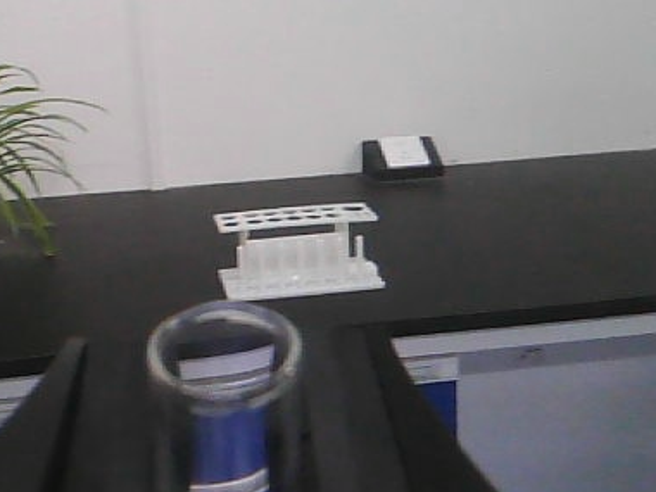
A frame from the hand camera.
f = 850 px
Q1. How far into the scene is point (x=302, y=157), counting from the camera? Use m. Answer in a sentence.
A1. I'd say 1.74m.

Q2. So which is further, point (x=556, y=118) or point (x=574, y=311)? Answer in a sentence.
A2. That's point (x=556, y=118).

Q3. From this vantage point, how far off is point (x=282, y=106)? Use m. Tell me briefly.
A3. About 1.70m from the camera.

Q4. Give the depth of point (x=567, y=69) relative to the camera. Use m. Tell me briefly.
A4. Estimated at 1.83m.

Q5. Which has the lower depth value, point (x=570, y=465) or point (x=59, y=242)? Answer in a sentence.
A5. That would be point (x=59, y=242).

